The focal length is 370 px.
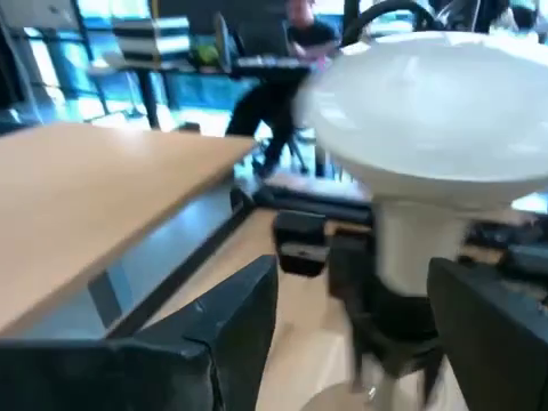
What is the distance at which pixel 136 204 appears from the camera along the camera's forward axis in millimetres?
693

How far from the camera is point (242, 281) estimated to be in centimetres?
8.6

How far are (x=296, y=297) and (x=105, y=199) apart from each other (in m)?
0.412

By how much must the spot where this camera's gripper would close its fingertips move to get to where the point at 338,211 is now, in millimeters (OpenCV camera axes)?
(109, -7, 623)

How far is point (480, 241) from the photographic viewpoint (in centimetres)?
60.9

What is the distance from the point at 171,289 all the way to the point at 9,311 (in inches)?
7.51

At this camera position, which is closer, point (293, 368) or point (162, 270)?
point (293, 368)

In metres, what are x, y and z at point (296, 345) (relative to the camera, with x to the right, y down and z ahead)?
(0.029, 0.179, 0.470)

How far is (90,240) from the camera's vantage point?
595 mm

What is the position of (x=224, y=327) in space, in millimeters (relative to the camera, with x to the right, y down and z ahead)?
(-9, 21, 66)

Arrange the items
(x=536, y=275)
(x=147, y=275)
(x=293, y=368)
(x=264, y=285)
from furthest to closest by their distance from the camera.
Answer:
(x=147, y=275), (x=293, y=368), (x=536, y=275), (x=264, y=285)

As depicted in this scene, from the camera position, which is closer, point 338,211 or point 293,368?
point 293,368

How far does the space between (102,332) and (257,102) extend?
1613 mm

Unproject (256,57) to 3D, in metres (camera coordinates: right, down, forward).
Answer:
(-0.090, -0.786, 1.982)

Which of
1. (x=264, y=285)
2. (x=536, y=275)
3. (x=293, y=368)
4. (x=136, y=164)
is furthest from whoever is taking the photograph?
(x=136, y=164)

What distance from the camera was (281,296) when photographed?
0.551 meters

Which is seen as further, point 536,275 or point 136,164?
point 136,164

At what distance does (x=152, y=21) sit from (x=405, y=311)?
6.642 ft

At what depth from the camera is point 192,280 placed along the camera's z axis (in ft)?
1.944

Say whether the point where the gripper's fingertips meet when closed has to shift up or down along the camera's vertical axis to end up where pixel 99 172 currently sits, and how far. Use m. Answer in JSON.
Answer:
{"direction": "up", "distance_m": 0.090}

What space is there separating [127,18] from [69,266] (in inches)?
70.23

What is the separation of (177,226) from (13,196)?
0.315 meters

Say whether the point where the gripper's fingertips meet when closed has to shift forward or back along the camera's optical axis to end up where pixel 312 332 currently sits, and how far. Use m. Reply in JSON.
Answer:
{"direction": "forward", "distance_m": 0.377}

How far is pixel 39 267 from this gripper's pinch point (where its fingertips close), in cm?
55.8

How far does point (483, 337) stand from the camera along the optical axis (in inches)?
2.67

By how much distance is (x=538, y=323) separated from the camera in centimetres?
5.9

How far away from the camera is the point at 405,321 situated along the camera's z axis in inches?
8.06
